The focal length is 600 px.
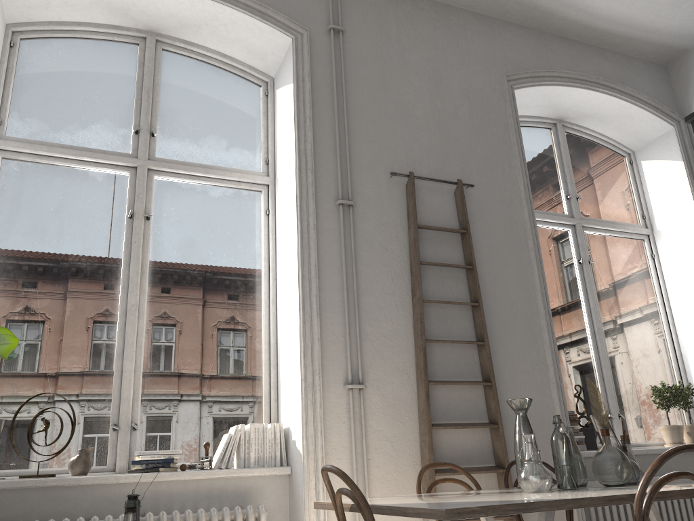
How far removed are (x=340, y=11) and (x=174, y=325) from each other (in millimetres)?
2503

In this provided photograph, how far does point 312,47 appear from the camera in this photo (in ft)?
13.7

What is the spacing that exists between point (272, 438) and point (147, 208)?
1656 mm

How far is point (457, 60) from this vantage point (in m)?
4.70

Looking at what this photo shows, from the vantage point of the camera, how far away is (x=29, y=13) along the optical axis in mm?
3870

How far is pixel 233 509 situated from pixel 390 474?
2.90 feet

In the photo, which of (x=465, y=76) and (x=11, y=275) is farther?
(x=465, y=76)

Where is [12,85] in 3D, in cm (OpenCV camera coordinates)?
(-211, -114, 380)

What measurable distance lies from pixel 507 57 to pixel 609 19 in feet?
3.35

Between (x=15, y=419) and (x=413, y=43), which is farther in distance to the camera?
(x=413, y=43)

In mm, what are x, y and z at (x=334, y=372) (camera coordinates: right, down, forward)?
(-72, 618, 3470)

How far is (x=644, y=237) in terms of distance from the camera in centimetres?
560

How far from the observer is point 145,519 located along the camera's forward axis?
2.98 meters

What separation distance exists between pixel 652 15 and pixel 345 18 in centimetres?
274

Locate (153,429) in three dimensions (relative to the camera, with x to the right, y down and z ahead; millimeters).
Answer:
(-1119, 948, 3476)

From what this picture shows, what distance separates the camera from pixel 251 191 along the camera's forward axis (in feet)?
13.8

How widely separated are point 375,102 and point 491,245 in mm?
1297

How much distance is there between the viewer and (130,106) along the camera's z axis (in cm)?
408

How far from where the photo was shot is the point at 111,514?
3.05 metres

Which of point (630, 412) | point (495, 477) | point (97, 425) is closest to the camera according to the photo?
point (97, 425)

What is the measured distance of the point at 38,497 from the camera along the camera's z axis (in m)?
2.96

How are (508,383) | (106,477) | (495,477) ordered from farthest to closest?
(508,383) > (495,477) > (106,477)

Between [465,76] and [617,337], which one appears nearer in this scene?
[465,76]
